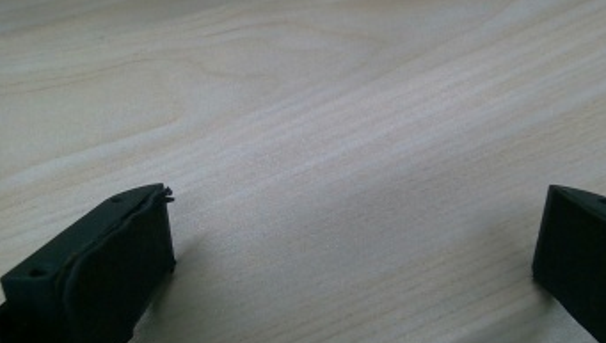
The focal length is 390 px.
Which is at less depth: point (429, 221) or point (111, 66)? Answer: point (429, 221)
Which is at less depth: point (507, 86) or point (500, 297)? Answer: point (500, 297)
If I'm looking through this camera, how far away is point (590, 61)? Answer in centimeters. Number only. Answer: 12.4
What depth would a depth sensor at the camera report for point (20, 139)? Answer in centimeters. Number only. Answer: 11.9
